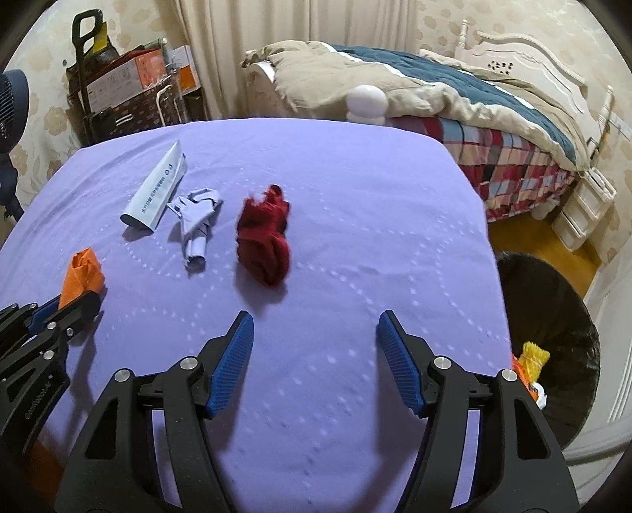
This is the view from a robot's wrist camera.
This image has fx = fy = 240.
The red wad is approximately 2.5 centimetres in width.
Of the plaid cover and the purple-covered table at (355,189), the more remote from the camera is the plaid cover.
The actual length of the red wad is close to 4.8 centimetres.
